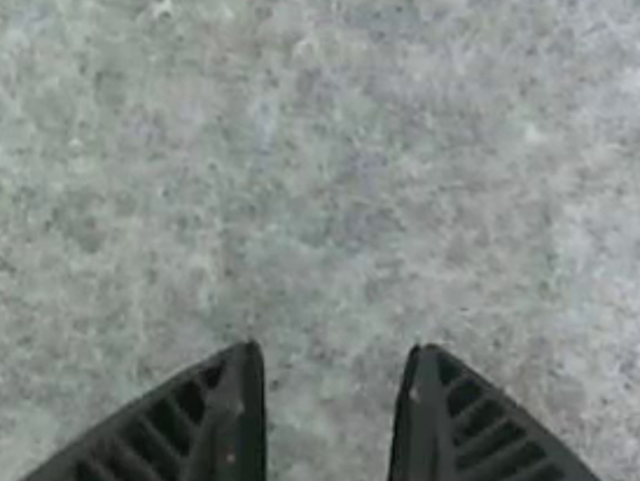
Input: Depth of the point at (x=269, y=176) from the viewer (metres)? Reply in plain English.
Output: The camera is 0.138 metres from the point at (x=269, y=176).
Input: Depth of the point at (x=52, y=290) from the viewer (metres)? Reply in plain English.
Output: The camera is 0.133 metres from the point at (x=52, y=290).
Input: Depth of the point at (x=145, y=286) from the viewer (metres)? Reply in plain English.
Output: The camera is 0.135 metres from the point at (x=145, y=286).
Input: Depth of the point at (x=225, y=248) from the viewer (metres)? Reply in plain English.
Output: The camera is 0.136 metres from the point at (x=225, y=248).
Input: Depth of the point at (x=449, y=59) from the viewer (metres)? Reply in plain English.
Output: The camera is 0.142 metres from the point at (x=449, y=59).
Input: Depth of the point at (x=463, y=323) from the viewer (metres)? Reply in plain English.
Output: The camera is 0.141 metres from the point at (x=463, y=323).
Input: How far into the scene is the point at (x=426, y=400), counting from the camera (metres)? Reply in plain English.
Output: Close to 0.117 metres.
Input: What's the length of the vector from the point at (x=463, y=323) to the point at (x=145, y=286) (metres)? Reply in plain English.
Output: approx 0.042 metres
